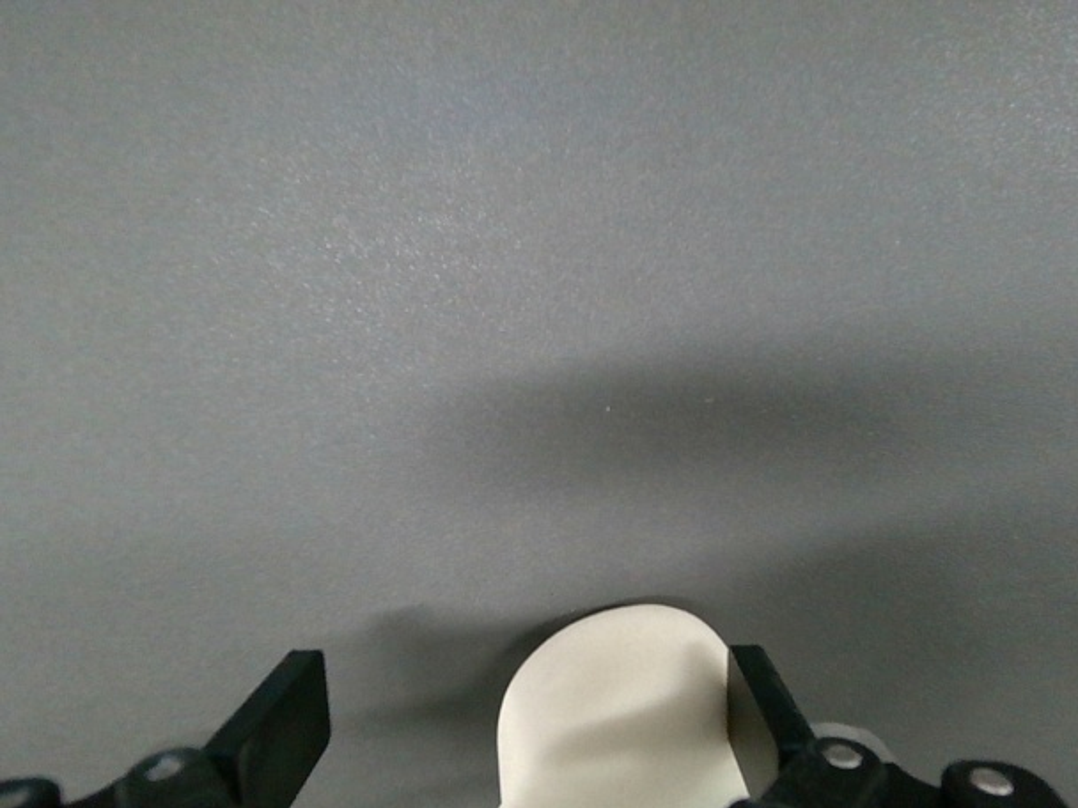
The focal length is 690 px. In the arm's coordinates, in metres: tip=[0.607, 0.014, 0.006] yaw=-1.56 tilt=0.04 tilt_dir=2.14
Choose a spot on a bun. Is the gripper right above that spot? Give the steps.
Bun: pixel (621, 727)
Going straight down, the gripper lands at: (529, 692)
Offset right in the image ≈ 0.022 m
Offset up in the image ≈ -0.008 m
Image right, in the arm's axes = (cos(yaw), sin(yaw)) = (cos(-1.56), sin(-1.56)) = (0.011, -1.000)
Image up, in the arm's axes = (-sin(yaw), cos(yaw)) = (1.000, 0.011)
Move = offset right · image right + offset up · image up = 0.022 · (0.011, -1.000) + (-0.008) · (1.000, 0.011) = (-0.008, -0.022) m
Goal = tip + move = (0.607, 0.014) + (-0.008, -0.022) = (0.599, -0.008) m
Distance to move = √((-0.008)² + (-0.022)²) = 0.023 m
Lined up (within 0.02 m)? 0.023 ≥ 0.02, so no
